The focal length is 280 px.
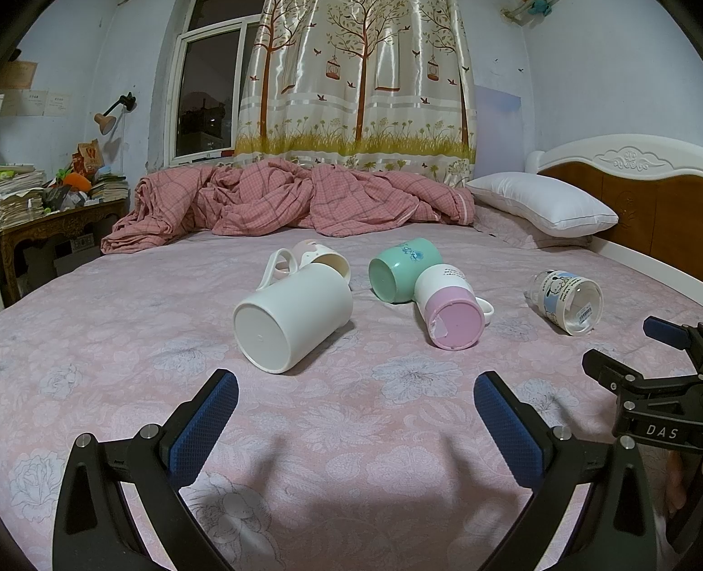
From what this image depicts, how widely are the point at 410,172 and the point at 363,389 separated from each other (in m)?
1.165

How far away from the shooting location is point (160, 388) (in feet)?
0.647

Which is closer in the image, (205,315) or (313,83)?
(205,315)

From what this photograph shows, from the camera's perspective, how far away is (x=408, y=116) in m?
1.127

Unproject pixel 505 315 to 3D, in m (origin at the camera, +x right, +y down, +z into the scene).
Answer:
(0.225, 0.043, 0.360)

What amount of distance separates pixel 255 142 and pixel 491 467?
1417mm

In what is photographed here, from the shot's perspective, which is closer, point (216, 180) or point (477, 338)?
point (477, 338)

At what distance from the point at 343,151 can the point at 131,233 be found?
1.013 m

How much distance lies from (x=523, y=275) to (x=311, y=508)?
60.3 centimetres

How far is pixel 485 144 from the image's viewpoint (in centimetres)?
125.6

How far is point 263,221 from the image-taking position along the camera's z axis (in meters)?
0.912

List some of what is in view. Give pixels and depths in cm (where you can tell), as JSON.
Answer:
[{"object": "white pillow", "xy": [541, 203], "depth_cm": 74.7}, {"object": "rumpled pink quilt", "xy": [288, 197], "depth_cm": 97.6}, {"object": "plain white mug", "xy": [295, 317], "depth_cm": 23.6}, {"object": "pink floral sheet", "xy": [356, 441], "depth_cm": 16.9}, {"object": "small cream cup", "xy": [322, 256]}, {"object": "mint cup", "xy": [401, 267], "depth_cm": 38.9}]

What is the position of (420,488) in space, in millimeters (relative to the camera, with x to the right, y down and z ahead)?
(40, 119, 127)

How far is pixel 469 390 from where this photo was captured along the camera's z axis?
21.7 cm

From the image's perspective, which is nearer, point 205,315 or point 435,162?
point 205,315

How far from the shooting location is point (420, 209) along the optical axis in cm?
112.7

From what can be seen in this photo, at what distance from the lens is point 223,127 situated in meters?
1.302

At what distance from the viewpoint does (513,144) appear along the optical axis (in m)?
1.262
